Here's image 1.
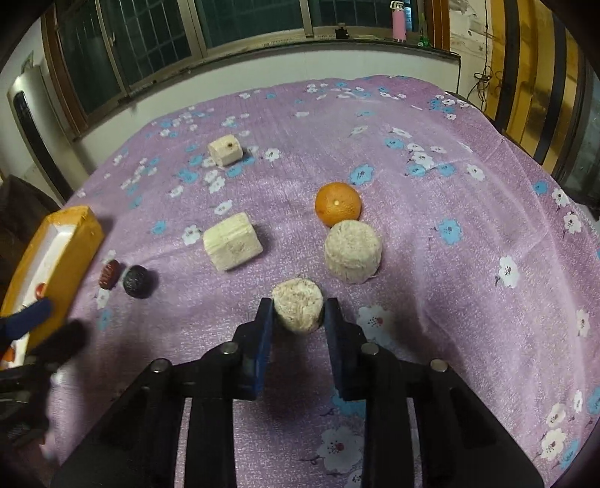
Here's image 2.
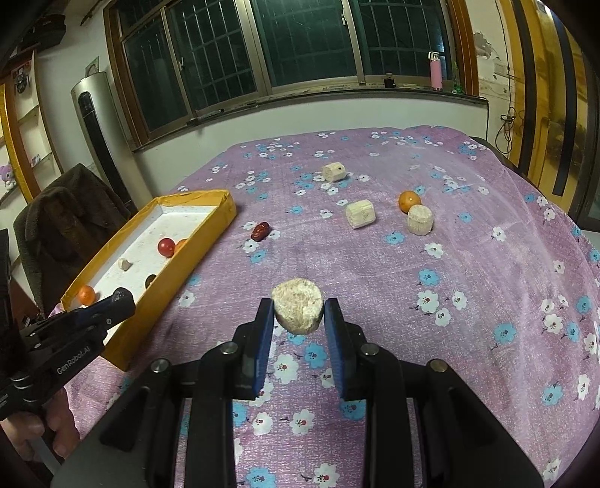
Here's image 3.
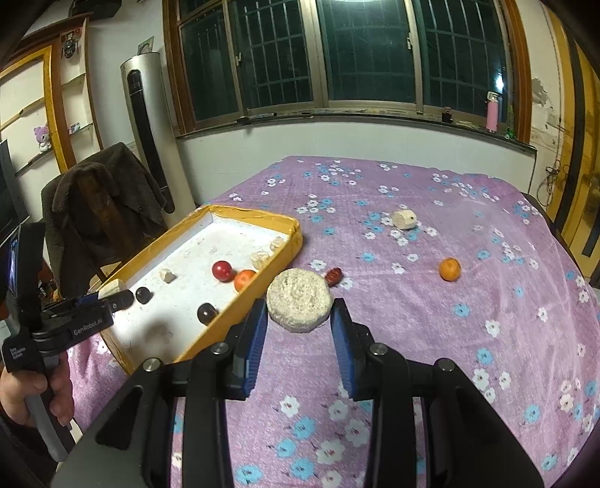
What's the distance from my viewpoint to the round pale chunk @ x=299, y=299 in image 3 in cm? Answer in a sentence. Relative to the camera, the round pale chunk @ x=299, y=299 in image 3 sits at a depth of 11.6 cm.
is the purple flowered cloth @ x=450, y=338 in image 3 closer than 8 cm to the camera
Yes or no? No
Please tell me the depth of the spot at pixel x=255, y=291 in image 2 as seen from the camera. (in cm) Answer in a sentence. The range from the camera to the spot at pixel x=255, y=291 in image 2 is 23.5 cm.
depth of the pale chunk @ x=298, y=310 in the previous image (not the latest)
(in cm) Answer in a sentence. Relative to the camera, the pale chunk @ x=298, y=310 in the previous image (not the latest) sits at a depth of 11.2 cm.
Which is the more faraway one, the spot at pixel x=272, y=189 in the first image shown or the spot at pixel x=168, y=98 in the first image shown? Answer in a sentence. Ranking the spot at pixel x=272, y=189 in the first image shown and the spot at pixel x=168, y=98 in the first image shown by depth, the farther comes out as the spot at pixel x=168, y=98 in the first image shown.
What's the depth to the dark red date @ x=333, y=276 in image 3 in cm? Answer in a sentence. Looking through the camera, the dark red date @ x=333, y=276 in image 3 is about 28.2 cm away.
